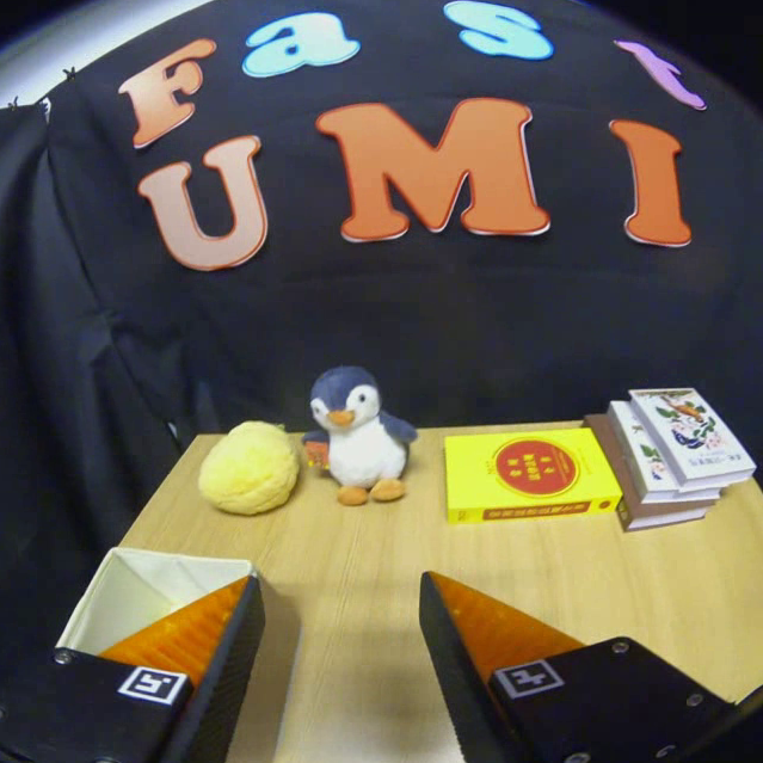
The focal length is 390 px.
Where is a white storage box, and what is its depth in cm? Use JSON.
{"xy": [134, 591], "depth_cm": 38.4}
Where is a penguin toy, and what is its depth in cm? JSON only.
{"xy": [357, 437], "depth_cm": 56.2}
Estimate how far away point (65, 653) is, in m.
0.063
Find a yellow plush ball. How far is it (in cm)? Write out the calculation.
Pixel: (248, 468)
Endpoints: (200, 468), (300, 468)
Size in the image = 300 - 200 = 100 px
True size: about 15.5 cm
Depth = focal length * true size / size in the image = 390 * 15.5 / 100 = 60.5 cm
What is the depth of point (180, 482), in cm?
74.2
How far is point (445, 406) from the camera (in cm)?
77.7
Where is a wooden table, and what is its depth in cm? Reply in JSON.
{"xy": [385, 647], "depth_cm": 37.0}
